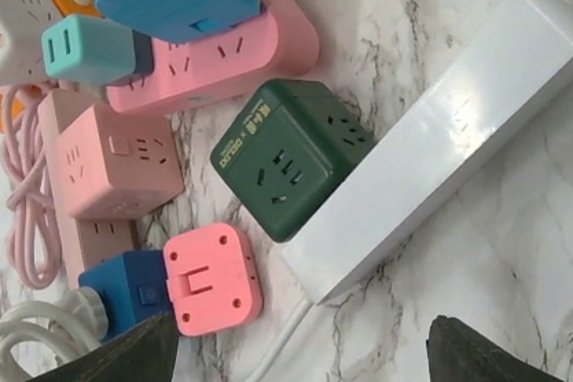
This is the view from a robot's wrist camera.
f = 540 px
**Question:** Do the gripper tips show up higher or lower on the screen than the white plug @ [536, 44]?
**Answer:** Lower

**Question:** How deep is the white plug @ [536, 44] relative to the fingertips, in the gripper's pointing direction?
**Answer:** About 9.4 cm

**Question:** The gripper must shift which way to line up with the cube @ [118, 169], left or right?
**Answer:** Left

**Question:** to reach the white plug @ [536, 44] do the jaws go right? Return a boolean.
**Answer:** True

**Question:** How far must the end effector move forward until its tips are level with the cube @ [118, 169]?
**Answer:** About 18.6 cm

